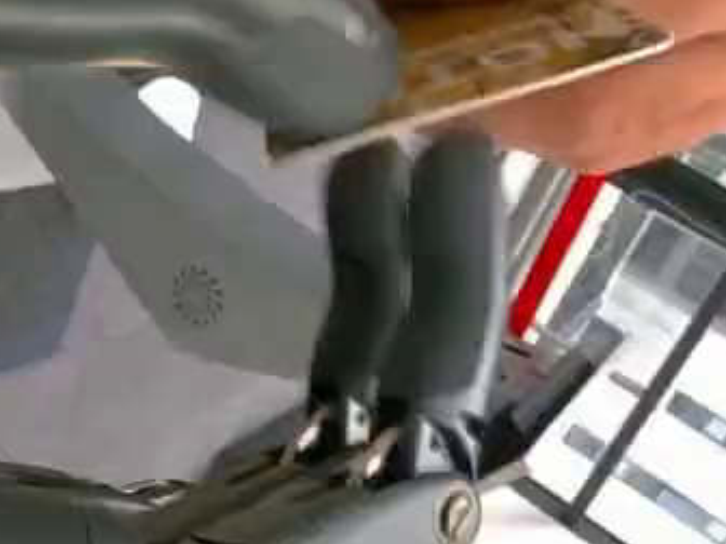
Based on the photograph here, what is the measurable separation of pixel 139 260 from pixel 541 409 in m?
0.639

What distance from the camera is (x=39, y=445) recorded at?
230.2 centimetres

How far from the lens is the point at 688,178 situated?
3301 mm

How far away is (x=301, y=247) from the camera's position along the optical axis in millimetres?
1408

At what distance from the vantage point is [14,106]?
1.477 m

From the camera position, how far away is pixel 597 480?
3948mm

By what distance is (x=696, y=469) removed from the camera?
12.497 feet

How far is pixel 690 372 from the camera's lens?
3.771 metres

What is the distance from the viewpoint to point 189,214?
136.3cm

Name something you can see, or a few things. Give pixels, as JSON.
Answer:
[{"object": "card", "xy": [504, 46]}]

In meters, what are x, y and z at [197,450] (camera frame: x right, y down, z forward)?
(-0.560, 0.608, 3.191)

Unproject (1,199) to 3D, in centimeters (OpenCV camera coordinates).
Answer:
(-64.6, -12.9, 168.3)
